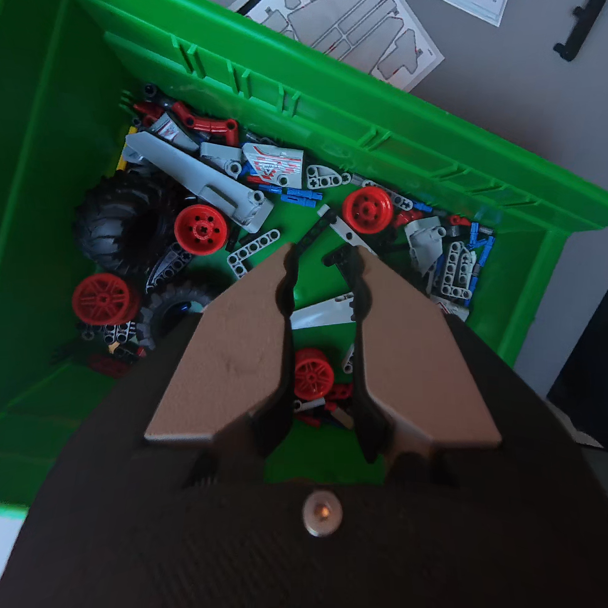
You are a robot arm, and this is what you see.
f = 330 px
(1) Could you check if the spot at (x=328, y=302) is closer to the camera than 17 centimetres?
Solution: no
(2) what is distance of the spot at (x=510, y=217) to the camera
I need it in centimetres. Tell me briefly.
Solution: The depth of the spot at (x=510, y=217) is 20.4 centimetres.
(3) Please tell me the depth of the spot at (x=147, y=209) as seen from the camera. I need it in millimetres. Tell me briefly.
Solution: The spot at (x=147, y=209) lies at roughly 184 millimetres from the camera.
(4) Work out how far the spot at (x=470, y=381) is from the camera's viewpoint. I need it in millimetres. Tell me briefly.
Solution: Measured from the camera, the spot at (x=470, y=381) is 74 millimetres away.
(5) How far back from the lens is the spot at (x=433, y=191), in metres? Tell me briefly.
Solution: The depth of the spot at (x=433, y=191) is 0.206 metres.
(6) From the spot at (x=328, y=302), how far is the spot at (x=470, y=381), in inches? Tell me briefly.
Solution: The real-world distance between the spot at (x=328, y=302) and the spot at (x=470, y=381) is approximately 6.4 inches.
